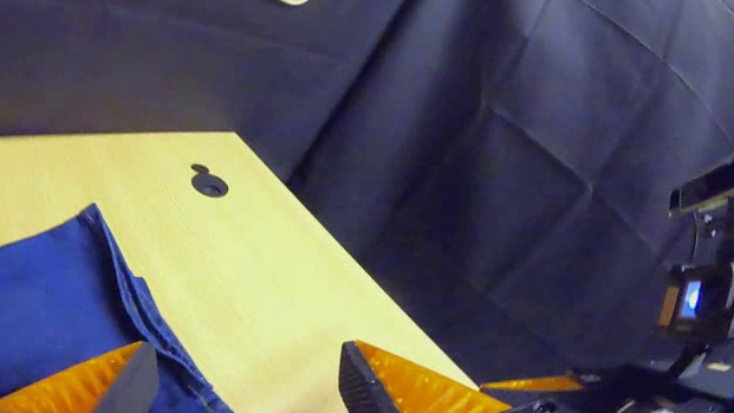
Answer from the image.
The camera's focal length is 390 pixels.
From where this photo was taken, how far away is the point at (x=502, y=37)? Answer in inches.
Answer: Maybe 22.4 in.
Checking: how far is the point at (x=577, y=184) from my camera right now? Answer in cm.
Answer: I'd say 63.3 cm.
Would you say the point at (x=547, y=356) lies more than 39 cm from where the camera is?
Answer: yes
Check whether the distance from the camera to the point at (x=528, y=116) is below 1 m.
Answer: yes
